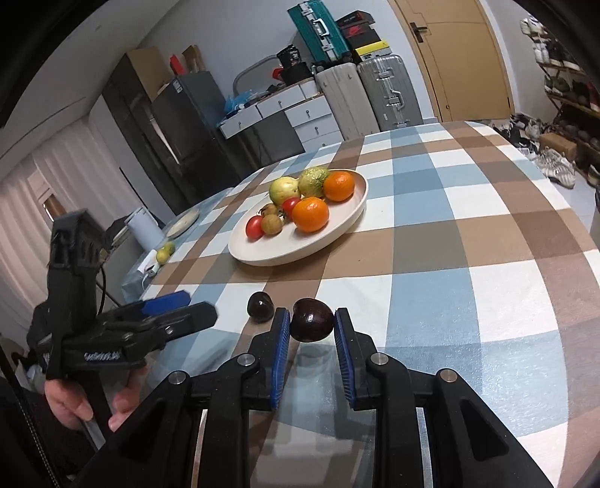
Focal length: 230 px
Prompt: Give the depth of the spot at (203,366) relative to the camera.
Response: 0.209 m

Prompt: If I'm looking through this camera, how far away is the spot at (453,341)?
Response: 0.128 m

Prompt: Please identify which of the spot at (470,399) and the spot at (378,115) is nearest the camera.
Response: the spot at (470,399)

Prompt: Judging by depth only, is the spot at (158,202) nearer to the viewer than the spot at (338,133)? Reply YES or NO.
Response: NO

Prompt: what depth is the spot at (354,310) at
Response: 0.184 m

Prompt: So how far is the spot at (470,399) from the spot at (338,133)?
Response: 2.043 m

